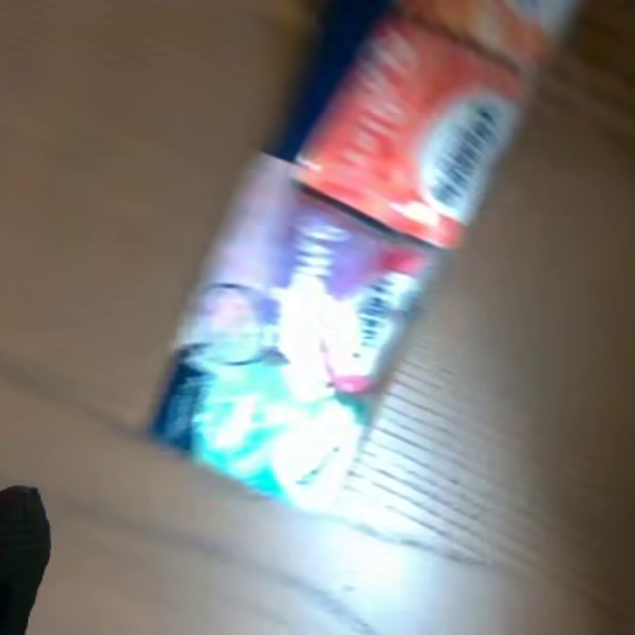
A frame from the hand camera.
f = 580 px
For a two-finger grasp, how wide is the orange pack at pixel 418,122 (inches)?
1.8 in.
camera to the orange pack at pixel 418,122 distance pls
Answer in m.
0.155 m.
